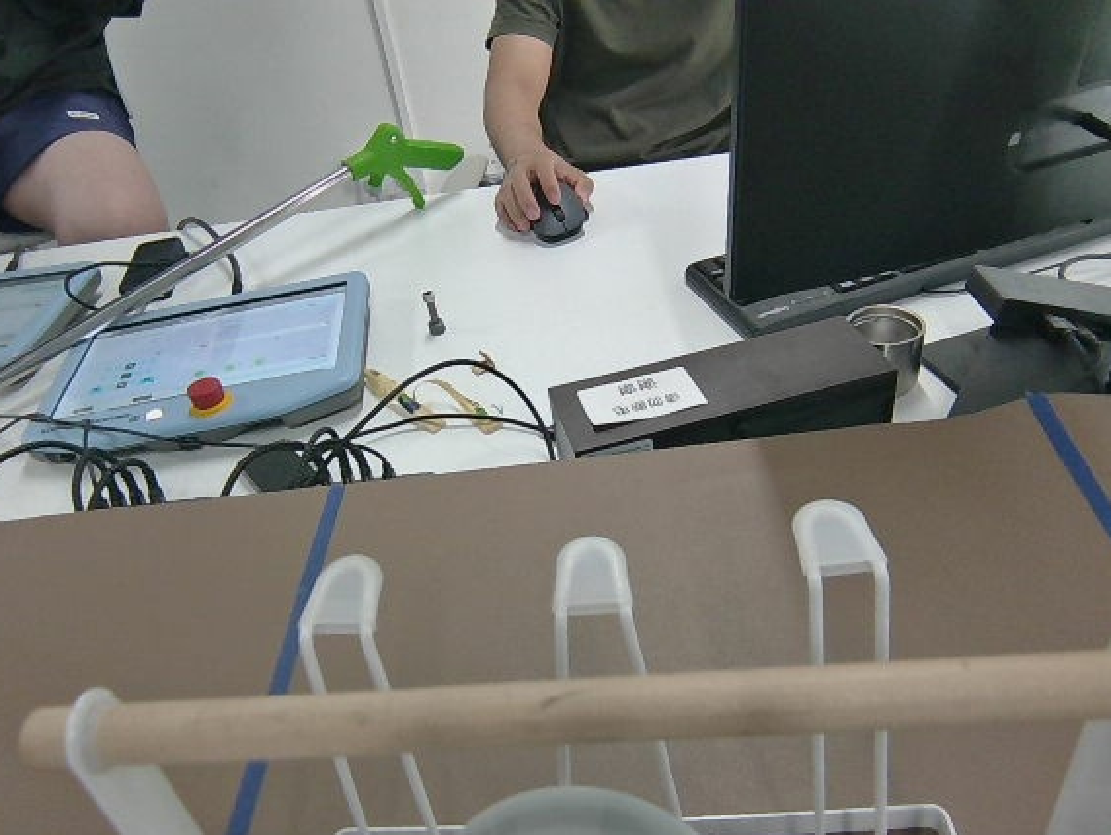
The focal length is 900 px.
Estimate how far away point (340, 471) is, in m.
0.639
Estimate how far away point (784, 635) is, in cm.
40.8
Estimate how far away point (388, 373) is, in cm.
82.7
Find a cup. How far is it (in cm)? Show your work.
Location: (891, 328)
Opposite edges: (877, 307), (918, 372)
Size in the image = √((918 - 877)² + (372 - 307)²) = 77 px
True size ≈ 6.1 cm
Depth = focal length × true size / size in the image = 900 × 6.1 / 77 = 71.3 cm
